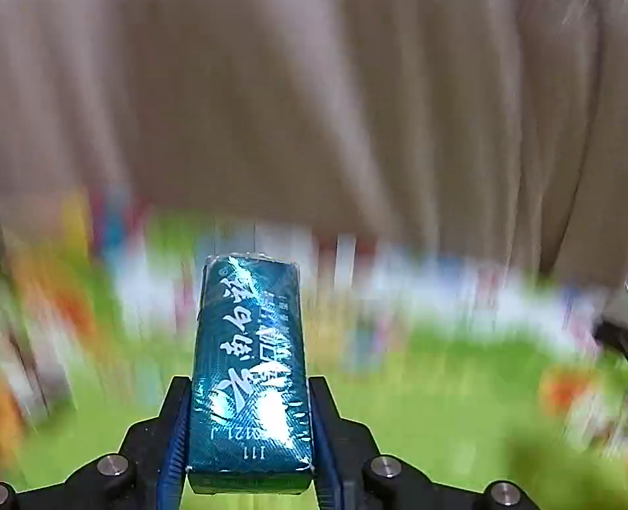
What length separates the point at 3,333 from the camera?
283 millimetres

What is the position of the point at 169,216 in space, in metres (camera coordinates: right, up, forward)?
(-0.217, 0.060, 0.588)

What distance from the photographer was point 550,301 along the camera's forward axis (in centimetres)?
60.6

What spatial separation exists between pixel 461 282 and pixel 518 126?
25.6cm

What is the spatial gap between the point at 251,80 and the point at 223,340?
44.3cm

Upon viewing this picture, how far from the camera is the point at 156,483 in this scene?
69 millimetres

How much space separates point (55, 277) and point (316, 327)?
1.047ft

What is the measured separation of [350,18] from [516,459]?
1.717 ft

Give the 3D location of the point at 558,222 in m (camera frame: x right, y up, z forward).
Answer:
(0.395, 0.056, 0.570)

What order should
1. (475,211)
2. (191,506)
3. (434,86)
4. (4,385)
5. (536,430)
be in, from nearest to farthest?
(191,506) → (4,385) → (536,430) → (434,86) → (475,211)

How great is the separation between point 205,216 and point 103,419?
1.152 ft

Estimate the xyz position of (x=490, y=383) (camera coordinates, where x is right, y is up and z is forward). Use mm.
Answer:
(214, -146, 436)

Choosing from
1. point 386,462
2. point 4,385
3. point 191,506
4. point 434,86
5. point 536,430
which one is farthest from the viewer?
point 434,86

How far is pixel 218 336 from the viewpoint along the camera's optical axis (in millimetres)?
109

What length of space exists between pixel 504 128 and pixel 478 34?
133mm

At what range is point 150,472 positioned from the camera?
0.234 feet

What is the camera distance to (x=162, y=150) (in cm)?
53.9

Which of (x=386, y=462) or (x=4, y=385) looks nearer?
(x=386, y=462)

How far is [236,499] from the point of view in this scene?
24.2 centimetres

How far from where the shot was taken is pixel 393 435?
1.097 ft

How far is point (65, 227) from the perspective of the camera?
412mm

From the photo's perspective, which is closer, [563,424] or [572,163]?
[563,424]

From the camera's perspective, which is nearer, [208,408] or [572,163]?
[208,408]
